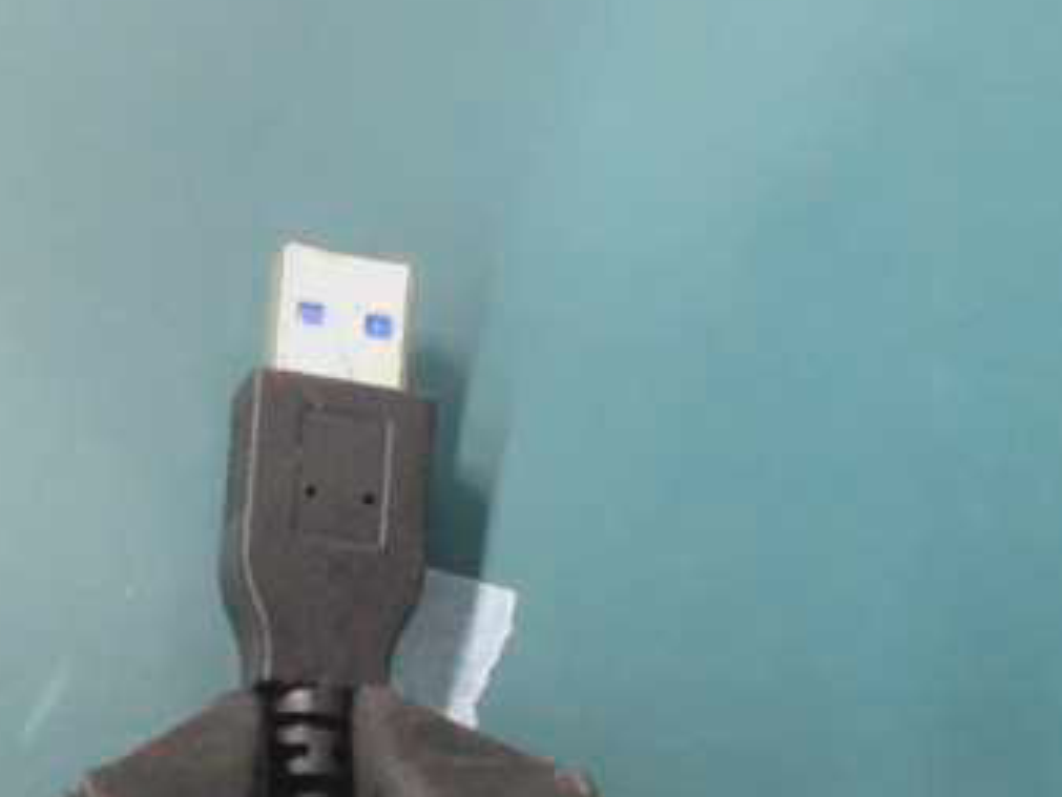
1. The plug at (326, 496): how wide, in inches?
0.6 in
